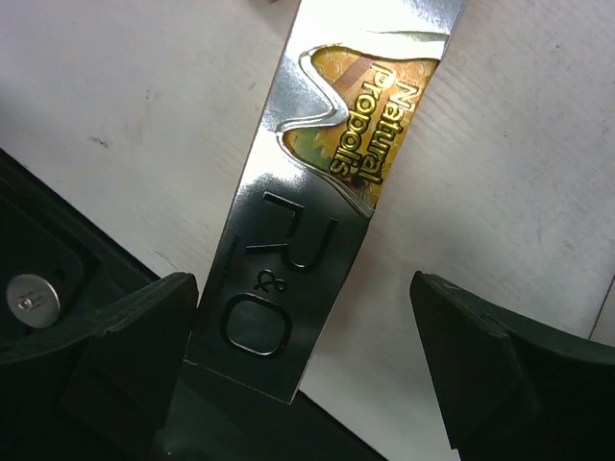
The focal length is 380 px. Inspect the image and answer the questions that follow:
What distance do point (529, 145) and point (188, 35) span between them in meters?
0.147

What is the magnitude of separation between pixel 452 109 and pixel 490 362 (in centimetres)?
10.1

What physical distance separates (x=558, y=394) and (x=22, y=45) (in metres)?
0.230

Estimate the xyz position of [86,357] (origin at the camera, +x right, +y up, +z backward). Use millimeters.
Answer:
(-46, -27, -79)

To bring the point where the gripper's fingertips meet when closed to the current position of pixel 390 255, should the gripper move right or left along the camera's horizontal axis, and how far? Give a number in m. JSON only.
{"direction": "right", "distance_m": 0.040}

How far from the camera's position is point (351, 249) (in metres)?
0.127

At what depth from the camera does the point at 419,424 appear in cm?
18.3

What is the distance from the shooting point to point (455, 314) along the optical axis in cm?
11.0

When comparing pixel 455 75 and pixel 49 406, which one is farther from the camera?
pixel 455 75

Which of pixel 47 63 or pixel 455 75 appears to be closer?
pixel 455 75

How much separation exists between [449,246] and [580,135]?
6.5cm

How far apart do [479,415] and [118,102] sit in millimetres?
181

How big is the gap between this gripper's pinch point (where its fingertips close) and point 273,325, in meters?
0.023

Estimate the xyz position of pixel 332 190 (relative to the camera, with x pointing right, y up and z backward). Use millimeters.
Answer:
(9, 13, -124)

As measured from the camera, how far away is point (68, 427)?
73 mm

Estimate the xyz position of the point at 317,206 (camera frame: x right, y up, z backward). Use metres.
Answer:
(0.004, 0.007, -0.125)

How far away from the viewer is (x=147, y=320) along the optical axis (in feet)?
0.351

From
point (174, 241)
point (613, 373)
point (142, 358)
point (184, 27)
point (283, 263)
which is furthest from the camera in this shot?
point (174, 241)

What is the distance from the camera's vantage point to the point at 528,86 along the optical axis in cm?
14.4

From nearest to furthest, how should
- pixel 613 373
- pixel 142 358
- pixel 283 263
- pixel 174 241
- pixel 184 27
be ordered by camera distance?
pixel 613 373 < pixel 142 358 < pixel 283 263 < pixel 184 27 < pixel 174 241

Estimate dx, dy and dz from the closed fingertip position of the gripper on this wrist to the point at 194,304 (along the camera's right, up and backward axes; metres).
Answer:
(-0.041, -0.012, -0.001)

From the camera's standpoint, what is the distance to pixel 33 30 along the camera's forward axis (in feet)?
0.547

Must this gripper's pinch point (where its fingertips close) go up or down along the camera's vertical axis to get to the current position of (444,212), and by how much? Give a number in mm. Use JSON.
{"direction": "up", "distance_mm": 26}

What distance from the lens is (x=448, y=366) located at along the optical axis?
11.6 centimetres

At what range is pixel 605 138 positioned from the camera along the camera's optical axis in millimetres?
144

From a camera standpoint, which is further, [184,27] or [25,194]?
[25,194]

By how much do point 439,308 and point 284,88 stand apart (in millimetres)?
87
